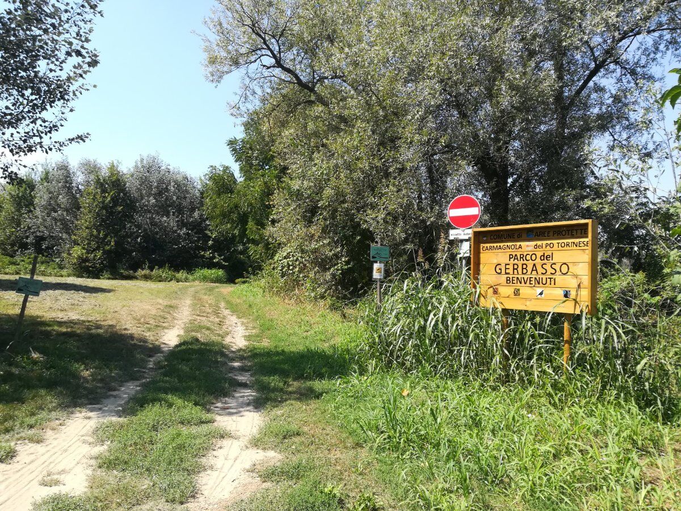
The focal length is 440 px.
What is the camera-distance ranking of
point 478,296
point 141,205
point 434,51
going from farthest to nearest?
point 141,205
point 434,51
point 478,296

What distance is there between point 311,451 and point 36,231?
3253 cm

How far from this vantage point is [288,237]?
15180 millimetres

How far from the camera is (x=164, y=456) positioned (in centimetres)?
406

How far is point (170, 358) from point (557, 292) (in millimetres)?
6391

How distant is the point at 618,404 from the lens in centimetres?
441

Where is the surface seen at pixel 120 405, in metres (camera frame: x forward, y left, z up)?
(5.52, 2.79, -1.90)

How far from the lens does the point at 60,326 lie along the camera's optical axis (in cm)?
896

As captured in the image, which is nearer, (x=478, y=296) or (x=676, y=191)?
(x=676, y=191)

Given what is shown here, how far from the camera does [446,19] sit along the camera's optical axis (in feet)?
34.8

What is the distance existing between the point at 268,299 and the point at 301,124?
6597 millimetres

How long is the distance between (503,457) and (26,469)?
13.5ft

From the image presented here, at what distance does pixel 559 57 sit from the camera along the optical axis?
37.0ft

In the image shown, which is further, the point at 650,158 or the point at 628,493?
the point at 650,158

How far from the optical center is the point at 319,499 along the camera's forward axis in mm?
3326

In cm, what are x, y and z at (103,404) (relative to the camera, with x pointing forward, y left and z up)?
(556, 302, -190)

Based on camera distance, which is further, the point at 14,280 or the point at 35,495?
the point at 14,280

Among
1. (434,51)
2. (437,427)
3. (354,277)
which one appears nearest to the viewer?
(437,427)

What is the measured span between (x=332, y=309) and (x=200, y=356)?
203 inches

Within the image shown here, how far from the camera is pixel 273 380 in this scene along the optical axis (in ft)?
22.1

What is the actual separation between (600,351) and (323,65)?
12.2 metres

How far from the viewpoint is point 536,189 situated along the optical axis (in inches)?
464

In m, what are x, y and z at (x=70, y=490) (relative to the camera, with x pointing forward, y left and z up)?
(3.50, 2.17, -1.89)
